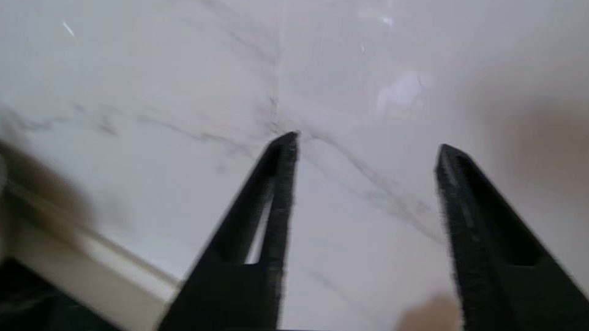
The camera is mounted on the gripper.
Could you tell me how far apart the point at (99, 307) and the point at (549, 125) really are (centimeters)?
I'd say 52.4cm.
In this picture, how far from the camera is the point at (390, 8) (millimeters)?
Estimated at 209mm.
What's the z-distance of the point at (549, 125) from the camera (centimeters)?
Roughly 19.8cm from the viewpoint.
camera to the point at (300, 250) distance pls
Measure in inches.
The point at (300, 250) sits about 14.2in away.
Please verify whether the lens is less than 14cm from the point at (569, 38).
Nope
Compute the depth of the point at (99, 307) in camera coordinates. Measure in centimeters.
Around 50.9cm.
